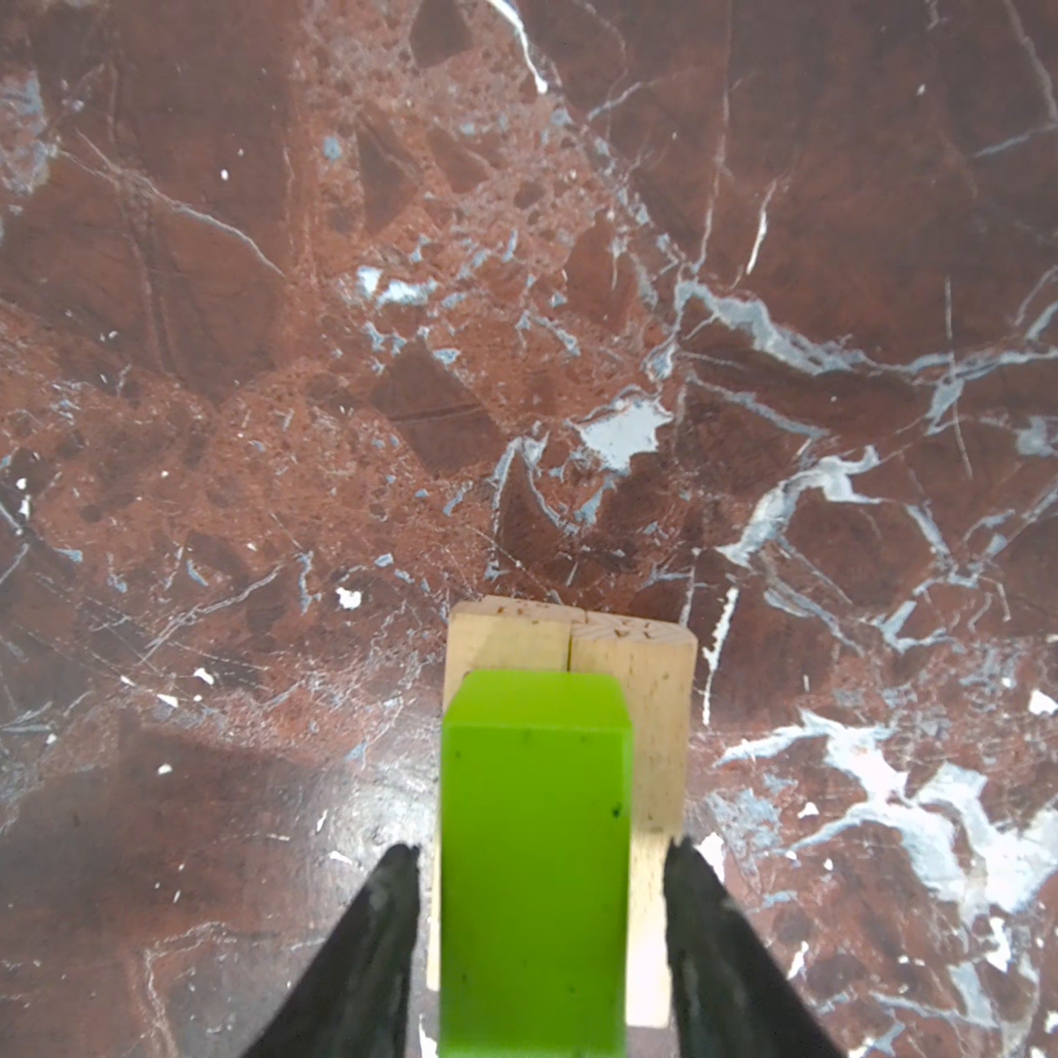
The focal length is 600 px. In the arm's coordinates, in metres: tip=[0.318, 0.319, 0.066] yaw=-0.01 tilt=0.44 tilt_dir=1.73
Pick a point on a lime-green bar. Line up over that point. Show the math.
Lime-green bar: pixel (536, 870)
Where the gripper would land: (527, 873)
Error right in the image ≈ 0.001 m
Error up in the image ≈ 0.003 m
Image right, in the arm's axes = (cos(yaw), sin(yaw)) = (cos(-0.01), sin(-0.01)) = (1.000, -0.010)
Image up, in the arm's axes = (-sin(yaw), cos(yaw)) = (0.010, 1.000)
Move = error right × image right + error up × image up = 0.001 × (1.000, -0.010) + 0.003 × (0.010, 1.000) = (0.001, 0.003) m
Target = tip + move = (0.318, 0.319) + (0.001, 0.003) = (0.319, 0.322) m
Distance to move = √(0.001² + 0.003²) = 0.003 m
Lined up already (within 0.02 m)? 0.003 < 0.02, so yes
